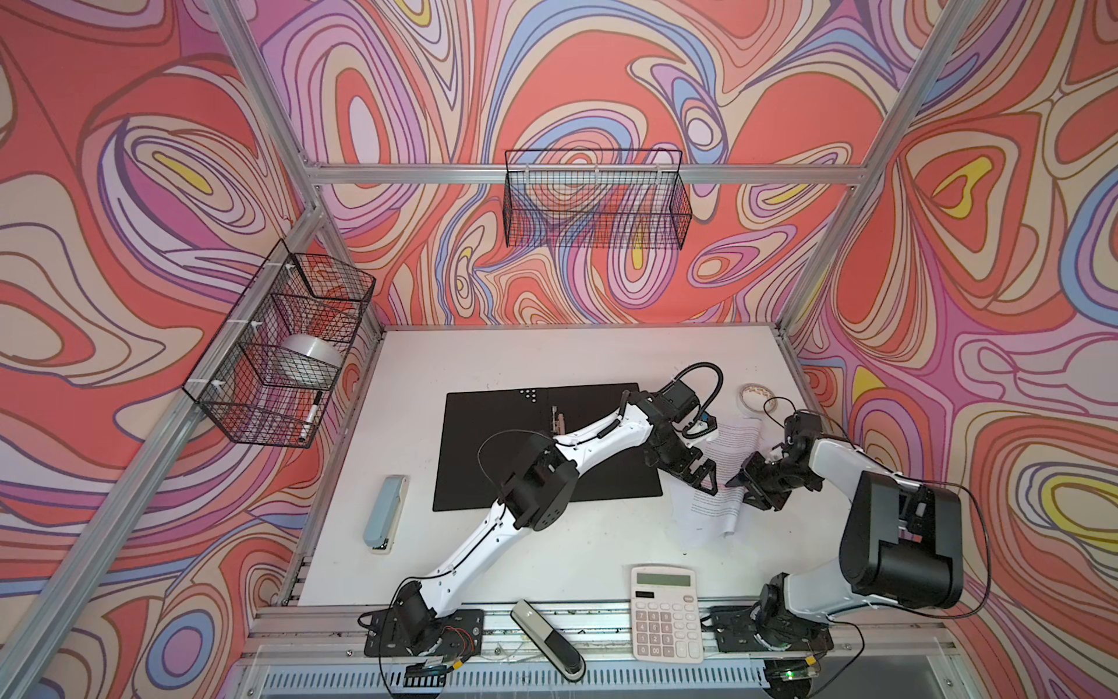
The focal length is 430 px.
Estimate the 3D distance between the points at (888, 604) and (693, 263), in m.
0.857
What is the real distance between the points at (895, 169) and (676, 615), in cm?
97.7
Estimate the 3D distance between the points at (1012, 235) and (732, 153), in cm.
49.7
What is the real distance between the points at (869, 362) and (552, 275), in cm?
77.1
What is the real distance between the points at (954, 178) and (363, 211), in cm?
117.3
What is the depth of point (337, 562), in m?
0.824
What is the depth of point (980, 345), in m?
0.683
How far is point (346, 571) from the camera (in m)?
0.815
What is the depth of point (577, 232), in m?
1.071
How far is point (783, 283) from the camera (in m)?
1.187
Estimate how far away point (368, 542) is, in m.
0.800
